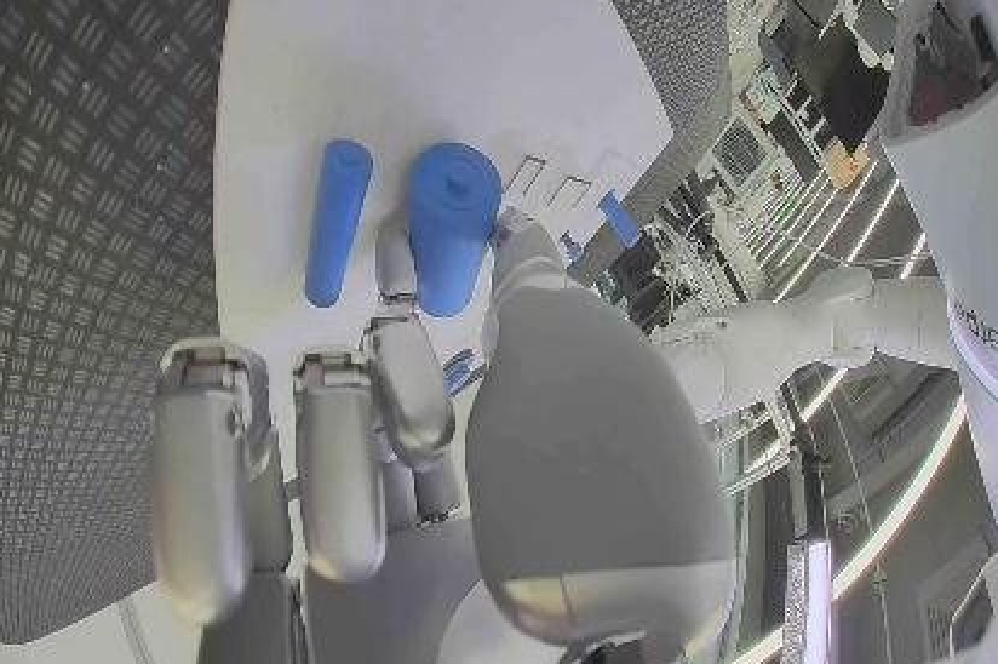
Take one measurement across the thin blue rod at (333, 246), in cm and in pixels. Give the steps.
True span ~ 4.7 cm
Opposite edges: (323, 305), (351, 142)
Span in pixels = sqrt((351 - 323)**2 + (305 - 142)**2) = 165 px
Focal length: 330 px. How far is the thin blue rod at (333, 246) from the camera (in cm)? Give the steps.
Distance = focal length * true span / span in pixels = 330 * 4.7 / 165 = 9.4 cm
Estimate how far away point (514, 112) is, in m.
0.125
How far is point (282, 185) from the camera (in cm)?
8.2
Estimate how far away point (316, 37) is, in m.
0.061
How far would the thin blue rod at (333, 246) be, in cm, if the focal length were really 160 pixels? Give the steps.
Distance = focal length * true span / span in pixels = 160 * 4.7 / 165 = 4.6 cm
